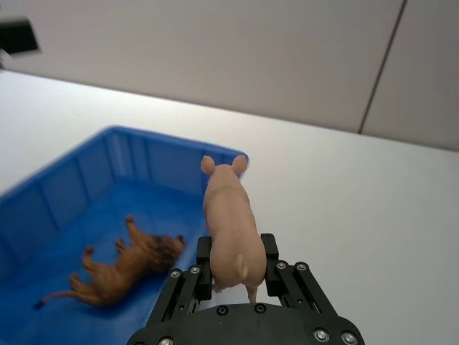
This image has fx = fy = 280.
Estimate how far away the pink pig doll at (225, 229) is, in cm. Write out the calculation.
Physical size ≈ 2.7 cm
Edges: (208, 231), (256, 226)
Apparent size = √((256 - 208)² + (231 - 226)²) = 48 px
Depth = focal length · physical size / apparent size = 280 · 2.7 / 48 = 15.8 cm
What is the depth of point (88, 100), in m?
0.57
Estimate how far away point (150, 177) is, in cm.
36.3
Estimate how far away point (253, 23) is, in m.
0.48
